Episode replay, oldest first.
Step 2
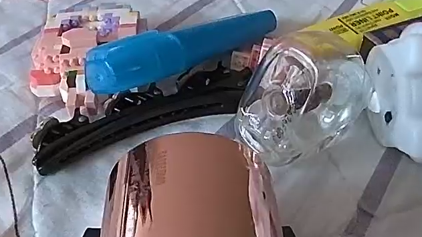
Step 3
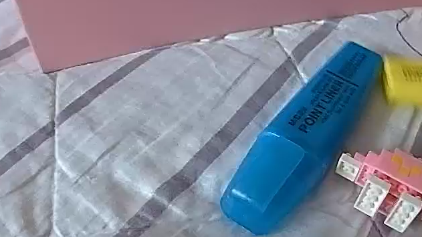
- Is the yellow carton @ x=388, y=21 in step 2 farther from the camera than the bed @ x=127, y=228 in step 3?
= yes
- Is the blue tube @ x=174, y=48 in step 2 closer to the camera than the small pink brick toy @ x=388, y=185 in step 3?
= no
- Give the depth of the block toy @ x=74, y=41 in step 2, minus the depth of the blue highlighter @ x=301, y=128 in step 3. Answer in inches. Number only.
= 1.1
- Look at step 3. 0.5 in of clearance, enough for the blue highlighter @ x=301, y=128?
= no
